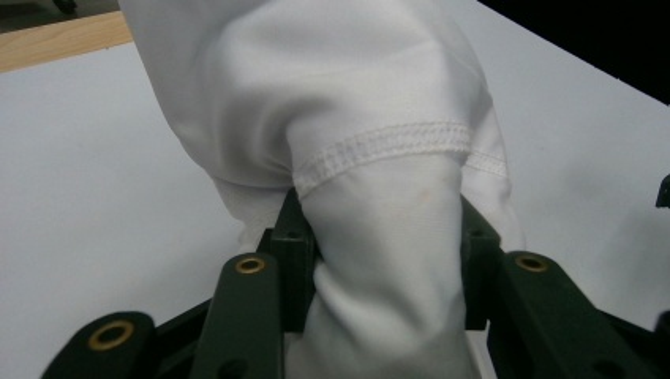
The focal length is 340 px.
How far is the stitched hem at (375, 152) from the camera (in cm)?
7.7
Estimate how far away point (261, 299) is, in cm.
6.2
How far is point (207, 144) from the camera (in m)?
0.096
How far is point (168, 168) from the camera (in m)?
0.212
